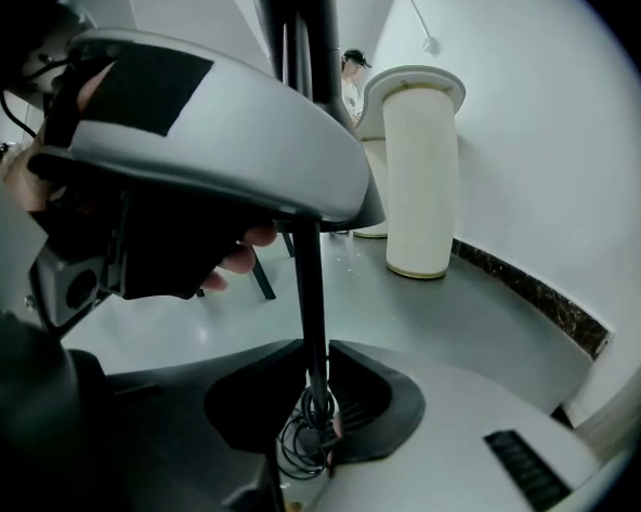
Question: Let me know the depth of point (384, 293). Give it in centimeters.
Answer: 53.6 cm.

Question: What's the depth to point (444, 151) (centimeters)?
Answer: 42.5 cm.

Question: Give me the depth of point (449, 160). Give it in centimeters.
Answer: 43.7 cm.

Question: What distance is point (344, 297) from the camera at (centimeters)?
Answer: 54.4 cm.

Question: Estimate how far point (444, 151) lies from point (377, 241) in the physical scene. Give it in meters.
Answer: 0.746 m.

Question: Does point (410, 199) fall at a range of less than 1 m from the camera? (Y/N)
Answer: Y.

